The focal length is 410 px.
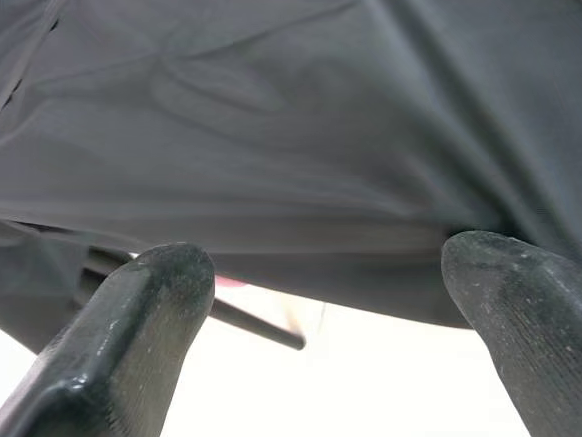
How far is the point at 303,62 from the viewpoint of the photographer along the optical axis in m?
0.120

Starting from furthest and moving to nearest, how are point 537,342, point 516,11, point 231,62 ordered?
point 231,62
point 516,11
point 537,342

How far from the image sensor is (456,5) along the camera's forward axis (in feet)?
0.330

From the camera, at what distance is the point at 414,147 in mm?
102

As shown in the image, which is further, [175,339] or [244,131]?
[244,131]

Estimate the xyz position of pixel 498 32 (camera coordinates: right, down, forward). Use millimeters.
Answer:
(51, -45, 97)

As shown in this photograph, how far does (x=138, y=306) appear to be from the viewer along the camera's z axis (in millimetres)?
65

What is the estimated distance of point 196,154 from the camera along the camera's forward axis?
14.2 cm

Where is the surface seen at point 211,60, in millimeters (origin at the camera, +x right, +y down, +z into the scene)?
(-27, -55, 142)

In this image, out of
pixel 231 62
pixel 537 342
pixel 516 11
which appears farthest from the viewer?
pixel 231 62

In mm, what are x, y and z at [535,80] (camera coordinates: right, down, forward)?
(58, -33, 93)

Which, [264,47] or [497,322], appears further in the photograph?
[264,47]

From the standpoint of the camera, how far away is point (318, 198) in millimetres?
117

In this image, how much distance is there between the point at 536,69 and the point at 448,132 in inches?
0.95

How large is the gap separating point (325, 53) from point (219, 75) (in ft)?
0.137

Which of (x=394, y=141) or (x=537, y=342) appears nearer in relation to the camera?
(x=537, y=342)

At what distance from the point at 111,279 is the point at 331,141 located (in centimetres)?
6.8

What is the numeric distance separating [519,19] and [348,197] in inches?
2.36

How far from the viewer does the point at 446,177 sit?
100 mm

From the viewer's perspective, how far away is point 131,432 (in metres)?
0.063

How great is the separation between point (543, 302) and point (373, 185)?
5.4 centimetres

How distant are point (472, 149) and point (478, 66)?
20mm

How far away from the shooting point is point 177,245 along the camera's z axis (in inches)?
3.70
